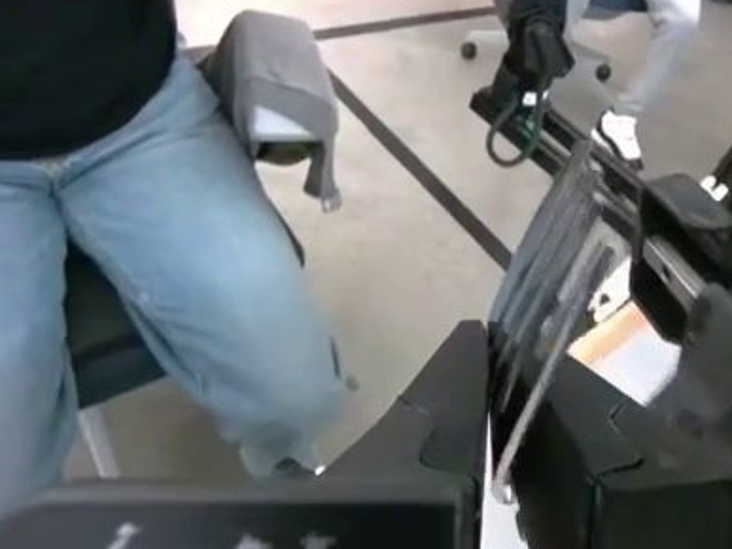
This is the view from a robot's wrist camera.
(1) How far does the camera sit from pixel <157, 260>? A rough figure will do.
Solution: ~0.7 metres
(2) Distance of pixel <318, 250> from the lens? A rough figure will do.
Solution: ~1.6 metres
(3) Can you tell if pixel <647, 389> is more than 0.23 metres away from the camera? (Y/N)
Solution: Y
